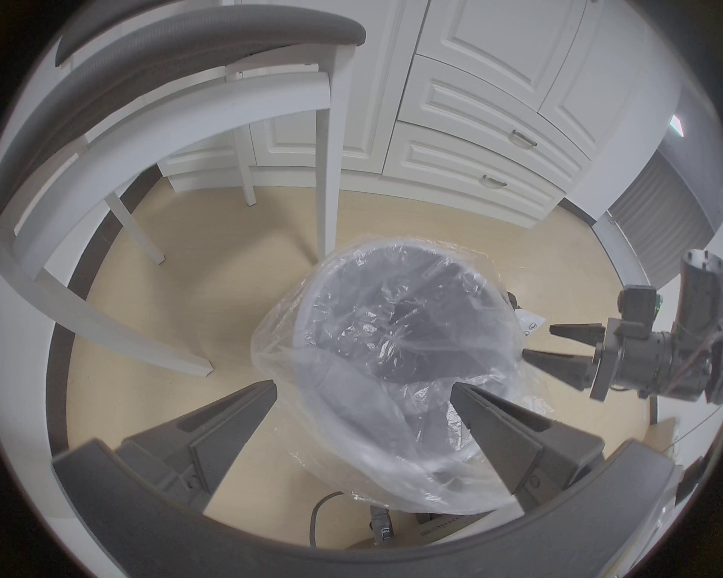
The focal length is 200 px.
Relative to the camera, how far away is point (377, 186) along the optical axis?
62.2 centimetres

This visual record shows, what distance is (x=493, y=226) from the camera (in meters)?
0.696

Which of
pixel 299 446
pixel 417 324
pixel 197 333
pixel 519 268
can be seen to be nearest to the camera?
pixel 417 324

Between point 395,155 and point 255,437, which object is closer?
point 255,437

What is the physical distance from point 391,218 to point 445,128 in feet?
1.039

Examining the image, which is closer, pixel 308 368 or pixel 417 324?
pixel 308 368

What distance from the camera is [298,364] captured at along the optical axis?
0.142 metres

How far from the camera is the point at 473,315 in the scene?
20.8 centimetres

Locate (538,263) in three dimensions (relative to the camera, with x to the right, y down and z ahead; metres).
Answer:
(0.746, -0.108, 0.643)

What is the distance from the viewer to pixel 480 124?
1.285ft

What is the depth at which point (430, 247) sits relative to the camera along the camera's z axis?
0.219 m

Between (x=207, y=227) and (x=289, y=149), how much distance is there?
337 mm

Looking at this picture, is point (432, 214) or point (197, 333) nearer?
point (197, 333)

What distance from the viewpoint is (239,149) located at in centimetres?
37.9

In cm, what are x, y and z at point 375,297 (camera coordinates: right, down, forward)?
(1.7, 0.9, 23.2)

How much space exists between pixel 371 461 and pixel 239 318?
38.2cm

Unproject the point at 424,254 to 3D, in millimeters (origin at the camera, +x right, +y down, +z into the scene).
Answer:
(73, -40, 218)

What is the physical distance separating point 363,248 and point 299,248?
337 mm

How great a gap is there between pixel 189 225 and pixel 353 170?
55.2cm

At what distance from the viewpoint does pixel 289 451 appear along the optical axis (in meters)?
0.273

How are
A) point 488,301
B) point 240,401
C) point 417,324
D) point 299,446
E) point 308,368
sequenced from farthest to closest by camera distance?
point 299,446
point 417,324
point 488,301
point 308,368
point 240,401

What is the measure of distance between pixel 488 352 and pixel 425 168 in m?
0.588

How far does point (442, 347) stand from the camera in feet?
0.753
